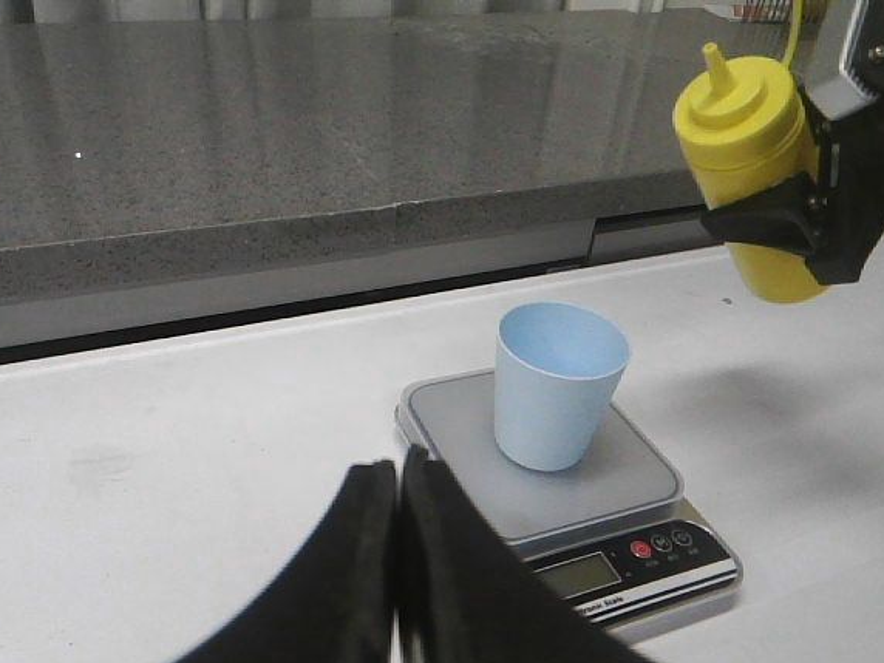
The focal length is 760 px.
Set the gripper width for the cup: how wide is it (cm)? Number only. 6.7
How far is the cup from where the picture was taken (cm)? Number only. 46.2
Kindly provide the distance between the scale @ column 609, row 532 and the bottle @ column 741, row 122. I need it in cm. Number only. 23.5
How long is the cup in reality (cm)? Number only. 9.9
